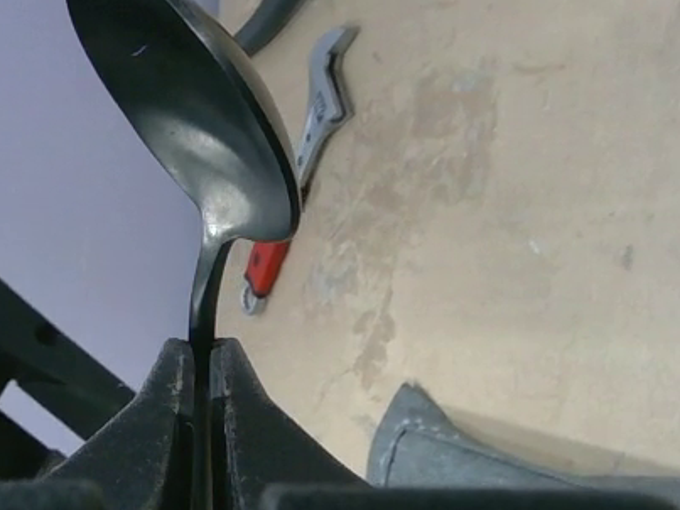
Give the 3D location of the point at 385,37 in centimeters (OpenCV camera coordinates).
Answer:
(2.8, -14.5, 50.7)

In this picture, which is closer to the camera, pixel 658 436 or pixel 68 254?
pixel 658 436

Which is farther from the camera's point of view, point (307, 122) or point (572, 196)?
point (307, 122)

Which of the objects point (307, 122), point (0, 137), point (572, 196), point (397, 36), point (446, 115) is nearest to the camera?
point (572, 196)

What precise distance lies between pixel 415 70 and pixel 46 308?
1.432ft

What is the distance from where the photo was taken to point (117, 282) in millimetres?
739

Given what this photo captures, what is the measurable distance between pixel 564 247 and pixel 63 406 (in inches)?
9.87

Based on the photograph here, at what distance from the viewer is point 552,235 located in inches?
15.05

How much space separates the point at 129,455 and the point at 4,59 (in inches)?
28.12

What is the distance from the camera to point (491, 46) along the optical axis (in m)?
0.42

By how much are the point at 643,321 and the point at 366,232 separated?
0.21m

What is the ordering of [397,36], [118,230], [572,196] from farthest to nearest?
[118,230] > [397,36] > [572,196]

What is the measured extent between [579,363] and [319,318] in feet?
0.76

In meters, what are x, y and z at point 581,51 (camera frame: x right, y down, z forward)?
(0.112, -0.096, 0.375)

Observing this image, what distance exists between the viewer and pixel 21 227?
0.69 metres

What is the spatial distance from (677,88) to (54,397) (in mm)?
279

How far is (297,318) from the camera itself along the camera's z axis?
58.8cm

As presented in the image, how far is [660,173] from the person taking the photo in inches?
13.26

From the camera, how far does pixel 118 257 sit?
0.74 meters

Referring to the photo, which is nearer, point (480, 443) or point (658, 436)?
point (658, 436)

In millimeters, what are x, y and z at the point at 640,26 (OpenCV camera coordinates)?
(129, -100, 350)

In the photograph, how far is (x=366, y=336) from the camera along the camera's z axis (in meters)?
0.51

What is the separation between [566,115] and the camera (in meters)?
0.38
